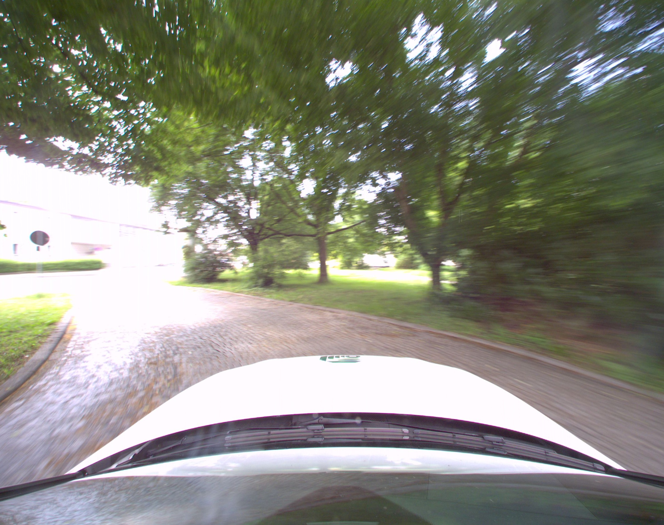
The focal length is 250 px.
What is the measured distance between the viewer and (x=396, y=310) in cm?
683

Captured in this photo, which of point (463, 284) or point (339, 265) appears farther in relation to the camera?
point (339, 265)

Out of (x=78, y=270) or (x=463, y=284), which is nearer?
(x=463, y=284)

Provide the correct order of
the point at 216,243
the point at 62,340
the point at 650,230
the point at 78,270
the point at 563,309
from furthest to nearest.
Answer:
the point at 78,270, the point at 216,243, the point at 62,340, the point at 563,309, the point at 650,230

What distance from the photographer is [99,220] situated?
125 feet

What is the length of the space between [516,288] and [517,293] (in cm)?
11

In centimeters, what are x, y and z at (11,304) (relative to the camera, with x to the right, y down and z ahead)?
(-1077, 142, 824)

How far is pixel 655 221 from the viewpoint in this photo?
10.5ft

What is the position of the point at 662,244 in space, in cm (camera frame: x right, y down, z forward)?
(425, -21, 324)

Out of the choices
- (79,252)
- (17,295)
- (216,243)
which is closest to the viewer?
(17,295)

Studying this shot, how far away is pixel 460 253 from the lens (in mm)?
6308

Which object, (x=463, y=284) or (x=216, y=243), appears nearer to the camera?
(x=463, y=284)

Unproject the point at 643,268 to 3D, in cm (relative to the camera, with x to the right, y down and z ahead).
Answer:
(394, 10, 318)

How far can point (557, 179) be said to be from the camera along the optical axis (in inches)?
118

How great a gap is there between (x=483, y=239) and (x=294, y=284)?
1084 cm

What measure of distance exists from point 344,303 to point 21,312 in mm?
9591

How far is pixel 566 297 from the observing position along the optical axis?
3938 millimetres

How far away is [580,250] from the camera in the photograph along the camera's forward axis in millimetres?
3993

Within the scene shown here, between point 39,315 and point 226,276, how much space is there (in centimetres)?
1450

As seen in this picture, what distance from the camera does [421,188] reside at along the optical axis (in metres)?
4.38

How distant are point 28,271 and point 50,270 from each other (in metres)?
1.54

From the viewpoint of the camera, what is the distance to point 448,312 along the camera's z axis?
627 centimetres

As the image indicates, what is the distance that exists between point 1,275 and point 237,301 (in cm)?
2926
